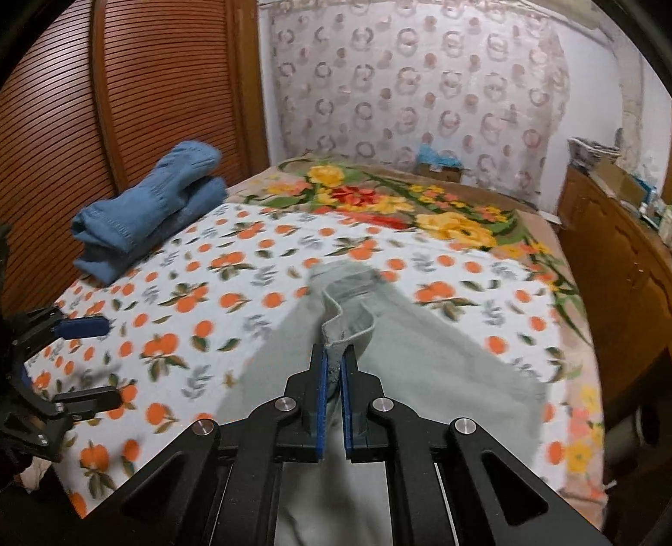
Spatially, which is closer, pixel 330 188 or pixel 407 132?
pixel 330 188

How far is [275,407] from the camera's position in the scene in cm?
7.3

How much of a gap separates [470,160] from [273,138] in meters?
1.637

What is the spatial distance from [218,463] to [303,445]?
25 mm

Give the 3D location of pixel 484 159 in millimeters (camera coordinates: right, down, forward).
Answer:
(1082, -843, 1663)

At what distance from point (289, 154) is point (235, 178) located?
113.1cm

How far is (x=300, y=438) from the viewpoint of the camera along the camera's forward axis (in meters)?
0.065

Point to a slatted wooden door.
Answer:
[118, 90]

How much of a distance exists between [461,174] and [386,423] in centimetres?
194.4

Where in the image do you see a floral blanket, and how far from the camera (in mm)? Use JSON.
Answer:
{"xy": [399, 205], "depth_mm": 991}

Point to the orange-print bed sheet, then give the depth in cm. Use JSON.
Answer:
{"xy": [196, 318], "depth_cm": 23.9}

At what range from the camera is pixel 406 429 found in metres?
0.065

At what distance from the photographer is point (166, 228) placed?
0.363 m

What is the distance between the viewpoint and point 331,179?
3.832 feet

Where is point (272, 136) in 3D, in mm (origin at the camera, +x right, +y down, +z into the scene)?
(-547, -1215, 2154)

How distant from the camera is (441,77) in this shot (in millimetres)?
1457

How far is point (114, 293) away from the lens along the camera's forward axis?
277 millimetres

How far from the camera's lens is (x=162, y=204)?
34.6cm

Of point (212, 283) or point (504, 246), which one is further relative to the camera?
point (504, 246)

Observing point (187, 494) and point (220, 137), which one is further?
point (220, 137)
